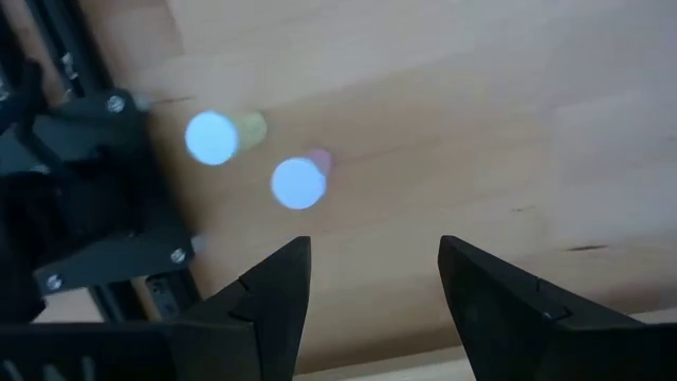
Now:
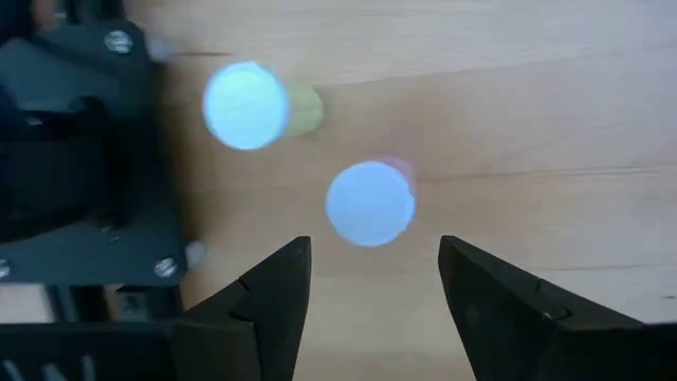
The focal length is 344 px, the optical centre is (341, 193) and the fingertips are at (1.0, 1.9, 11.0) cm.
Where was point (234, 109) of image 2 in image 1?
[205, 142]
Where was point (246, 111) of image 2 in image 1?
[213, 142]
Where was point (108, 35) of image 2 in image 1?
[107, 102]
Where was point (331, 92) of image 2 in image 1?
[270, 112]
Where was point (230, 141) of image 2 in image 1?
[208, 162]
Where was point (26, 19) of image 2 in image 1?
[41, 98]
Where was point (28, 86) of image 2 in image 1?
[58, 146]
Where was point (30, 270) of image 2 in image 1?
[76, 279]
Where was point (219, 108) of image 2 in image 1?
[196, 143]
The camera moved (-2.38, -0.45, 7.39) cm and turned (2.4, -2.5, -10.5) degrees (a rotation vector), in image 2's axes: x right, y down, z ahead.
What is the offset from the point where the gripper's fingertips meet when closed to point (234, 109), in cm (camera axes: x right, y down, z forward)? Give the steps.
Same point in image 1: (205, 142)
Lens distortion: small
With the camera's turn undone = (205, 142) rotated by (-2.4, 2.5, 10.5) degrees = (233, 135)
Parallax in y = 135 - 109 = 26 px
Pixels from centre = 135 - 193 = -58 px
Depth = (focal length * move down - pixels from centre * move ahead) / parallax = (344 * (-0.45) - (-58) * 7.39) / 26 = (-154.8 - (-428.62)) / 26 = 273.82 / 26 = 10.5 cm
Right of the camera = (x - centre x) * depth / focal length = (234 - 341) * 10.5 / 344 = -3.3 cm
Down from the camera = (y - centre y) * depth / focal length = (109 - 193) * 10.5 / 344 = -2.6 cm
From the fingertips = (right, down, depth) - fingertips = (-3.3, -2.6, 10.5) - (1.0, 1.9, 11.0) = (-4.3, -4.5, -0.5) cm
Between the fingers? no
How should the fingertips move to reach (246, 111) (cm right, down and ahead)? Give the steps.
Same point in image 1: (213, 142)
Lens distortion: small, but the shift is too small to rely on once the turn is undone
Estimated depth ≈ 10.8 cm
Right of the camera = (x - centre x) * depth / focal length = (246 - 341) * 10.8 / 344 = -3.0 cm
Down from the camera = (y - centre y) * depth / focal length = (111 - 193) * 10.8 / 344 = -2.6 cm
From the fingertips = (right, down, depth) - fingertips = (-3.0, -2.6, 10.8) - (1.0, 1.9, 11.0) = (-4.0, -4.5, -0.2) cm
Between the fingers? no
